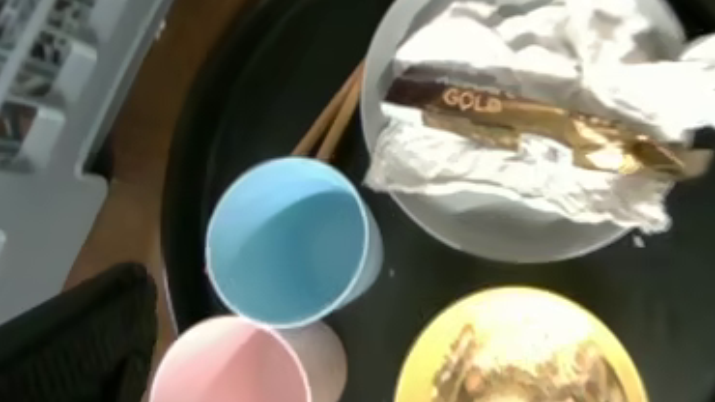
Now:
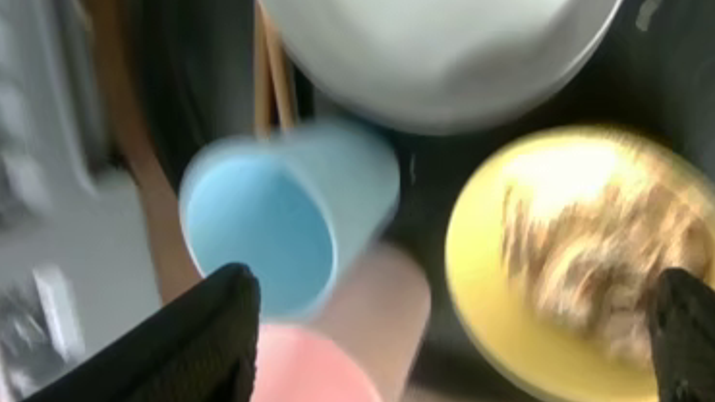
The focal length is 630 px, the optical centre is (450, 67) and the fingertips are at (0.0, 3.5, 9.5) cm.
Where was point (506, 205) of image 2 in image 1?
[459, 341]
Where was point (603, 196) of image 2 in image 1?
[545, 366]
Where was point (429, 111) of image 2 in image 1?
[442, 231]
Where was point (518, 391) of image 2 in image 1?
out of view
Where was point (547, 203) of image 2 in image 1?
[493, 355]
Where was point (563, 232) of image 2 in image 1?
[497, 385]
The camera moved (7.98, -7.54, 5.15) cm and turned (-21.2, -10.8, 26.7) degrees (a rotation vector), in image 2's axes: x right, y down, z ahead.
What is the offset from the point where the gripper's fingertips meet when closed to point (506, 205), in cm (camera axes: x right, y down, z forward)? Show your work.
Match in image 1: (459, 341)
Lens distortion: small
Corrected for the turn = (459, 341) rotated by (21.2, 10.8, -26.7) degrees = (637, 46)
Parallax in y = 46 - 205 = -159 px
Pixels from centre = 46 - 67 = -21 px
Depth = (focal length * move down - pixels from centre * move ahead) / parallax = (630 * (-7.54) - (-21) * 5.15) / (-159) = (-4750.2 - (-108.15)) / (-159) = -4642.05 / (-159) = 29.2 cm
Right of the camera = (x - centre x) * depth / focal length = (506 - 450) * 29.2 / 630 = 2.6 cm
Down from the camera = (y - centre y) * depth / focal length = (205 - 67) * 29.2 / 630 = 6.4 cm
From the fingertips = (right, down, depth) - fingertips = (2.6, 6.4, 29.2) - (0.0, 3.5, 9.5) = (2.6, 2.9, 19.7) cm
Is that point where the fingertips would close? no
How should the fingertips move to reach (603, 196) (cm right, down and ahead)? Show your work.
Match in image 1: (545, 366)
Lens distortion: small
Corrected for the turn = (545, 366) rotated by (21.2, 10.8, -26.7) degrees = (727, 32)
Parallax in y = 32 - 196 = -164 px
Pixels from centre = 32 - 67 = -35 px
Depth = (focal length * move down - pixels from centre * move ahead) / parallax = (630 * (-7.54) - (-35) * 5.15) / (-164) = (-4750.2 - (-180.25)) / (-164) = -4569.95 / (-164) = 27.9 cm
Right of the camera = (x - centre x) * depth / focal length = (603 - 450) * 27.9 / 630 = 6.8 cm
Down from the camera = (y - centre y) * depth / focal length = (196 - 67) * 27.9 / 630 = 5.7 cm
From the fingertips = (right, down, depth) - fingertips = (6.8, 5.7, 27.9) - (0.0, 3.5, 9.5) = (6.8, 2.2, 18.4) cm
Is that point where the fingertips would close? no
